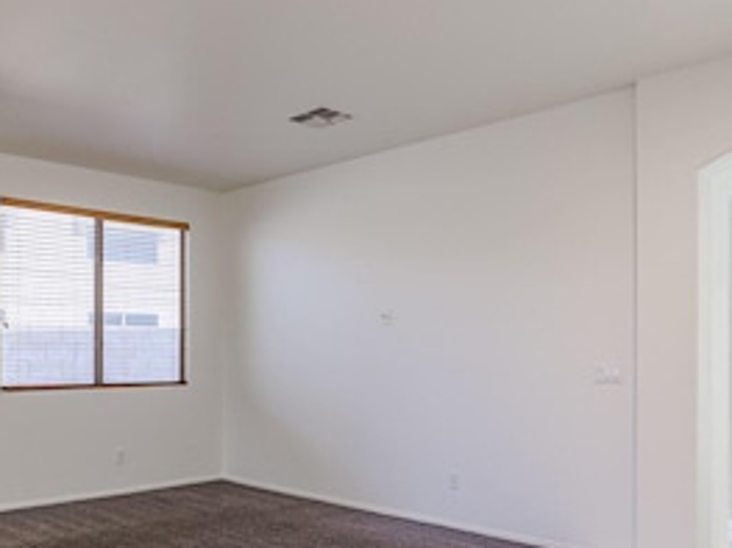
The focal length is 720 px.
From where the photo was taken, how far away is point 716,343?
15.3 feet

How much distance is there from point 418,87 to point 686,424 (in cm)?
239

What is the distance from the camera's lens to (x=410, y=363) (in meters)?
5.55

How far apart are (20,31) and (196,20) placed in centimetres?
85

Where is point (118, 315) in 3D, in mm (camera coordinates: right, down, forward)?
(-2232, 374, 6063)

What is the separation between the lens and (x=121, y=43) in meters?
3.49

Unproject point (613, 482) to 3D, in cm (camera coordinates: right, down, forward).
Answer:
(141, 127, 455)

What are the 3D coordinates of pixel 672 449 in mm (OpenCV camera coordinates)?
(1613, 992, 4288)

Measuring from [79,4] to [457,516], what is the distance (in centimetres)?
407

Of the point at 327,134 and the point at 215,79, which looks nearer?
the point at 215,79

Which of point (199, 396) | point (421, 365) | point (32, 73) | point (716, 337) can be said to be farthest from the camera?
point (199, 396)

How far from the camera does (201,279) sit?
6.71 meters

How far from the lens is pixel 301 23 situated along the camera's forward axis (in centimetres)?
347

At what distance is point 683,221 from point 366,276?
7.49 ft

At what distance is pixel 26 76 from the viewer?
12.4 feet

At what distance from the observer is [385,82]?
4.33m

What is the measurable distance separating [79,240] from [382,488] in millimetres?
3246

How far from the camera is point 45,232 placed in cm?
556

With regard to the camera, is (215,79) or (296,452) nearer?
(215,79)

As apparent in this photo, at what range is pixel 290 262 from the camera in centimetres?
638

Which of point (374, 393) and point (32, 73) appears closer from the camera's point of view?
point (32, 73)

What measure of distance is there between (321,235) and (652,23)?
303 cm

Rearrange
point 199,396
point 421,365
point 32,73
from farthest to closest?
point 199,396 > point 421,365 > point 32,73
